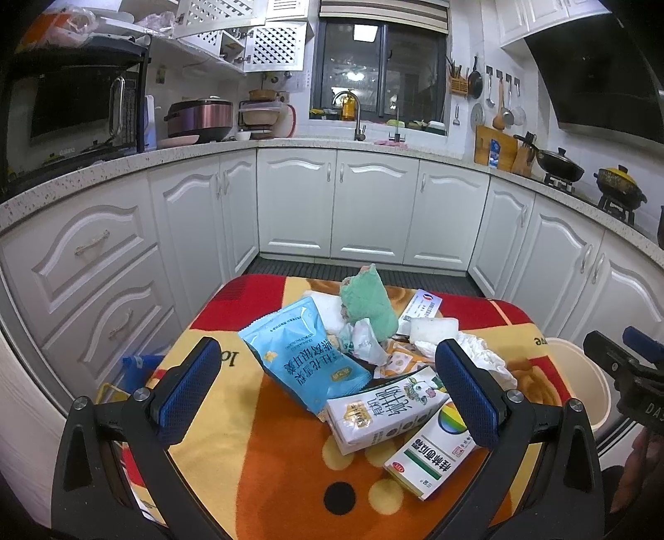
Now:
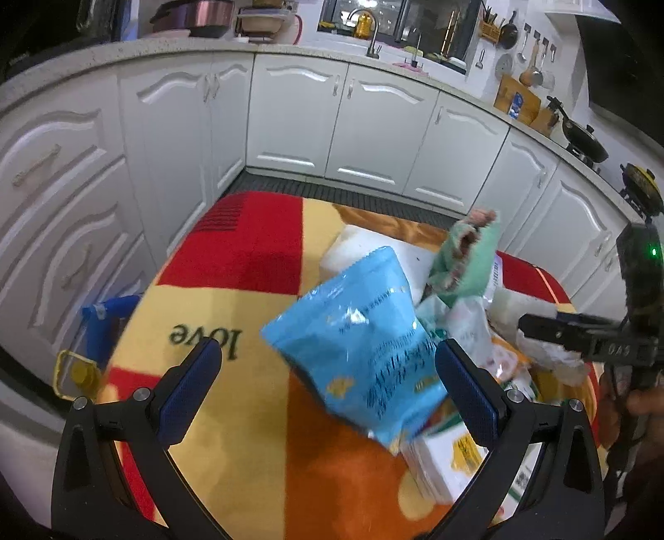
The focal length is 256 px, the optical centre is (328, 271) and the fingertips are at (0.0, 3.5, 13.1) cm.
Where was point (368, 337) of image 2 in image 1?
[286, 335]
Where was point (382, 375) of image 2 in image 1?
[299, 359]
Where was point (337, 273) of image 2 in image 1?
[281, 310]
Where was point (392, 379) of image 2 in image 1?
[308, 364]
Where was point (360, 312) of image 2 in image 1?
[282, 324]
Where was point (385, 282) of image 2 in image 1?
[301, 311]
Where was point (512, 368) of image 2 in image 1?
[406, 365]
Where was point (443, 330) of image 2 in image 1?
[351, 342]
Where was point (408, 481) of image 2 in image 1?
[330, 441]
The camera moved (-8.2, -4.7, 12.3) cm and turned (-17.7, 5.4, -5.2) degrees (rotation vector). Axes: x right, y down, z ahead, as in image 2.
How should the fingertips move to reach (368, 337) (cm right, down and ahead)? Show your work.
In image 1: (286, 335)
Lens distortion: small
Without the rotation = (286, 335) rotated by (17.7, -5.4, 5.2) degrees = (260, 250)
Parallax in x = 260 - 368 = -108 px
Pixels from centre = 260 - 328 = -68 px
Depth = (focal length * move right - pixels from centre * move ahead) / parallax = (256 * (-8.2) - (-68) * 12.3) / (-108) = (-2099.2 - (-836.4)) / (-108) = -1262.8 / (-108) = 11.7 cm
Right of the camera = (x - centre x) * depth / focal length = (368 - 328) * 11.7 / 256 = 1.8 cm
Down from the camera = (y - centre y) * depth / focal length = (337 - 271) * 11.7 / 256 = 3.0 cm
Offset = (right, down, depth) - fingertips = (1.8, 3.0, 11.7) - (0.0, 3.5, 13.1) = (1.8, -0.5, -1.4) cm
Would the fingertips close on that exact spot? yes
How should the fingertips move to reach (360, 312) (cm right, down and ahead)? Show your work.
In image 1: (282, 324)
Lens distortion: small
Without the rotation = (282, 324) rotated by (17.7, -5.4, 5.2) degrees = (256, 239)
Parallax in x = 256 - 360 = -104 px
Pixels from centre = 256 - 328 = -72 px
Depth = (focal length * move right - pixels from centre * move ahead) / parallax = (256 * (-8.2) - (-72) * 12.3) / (-104) = (-2099.2 - (-885.6)) / (-104) = -1213.6 / (-104) = 11.7 cm
Right of the camera = (x - centre x) * depth / focal length = (360 - 328) * 11.7 / 256 = 1.5 cm
Down from the camera = (y - centre y) * depth / focal length = (312 - 271) * 11.7 / 256 = 1.9 cm
Offset = (right, down, depth) - fingertips = (1.5, 1.9, 11.7) - (0.0, 3.5, 13.1) = (1.5, -1.6, -1.4) cm
Would the fingertips close on that exact spot? no
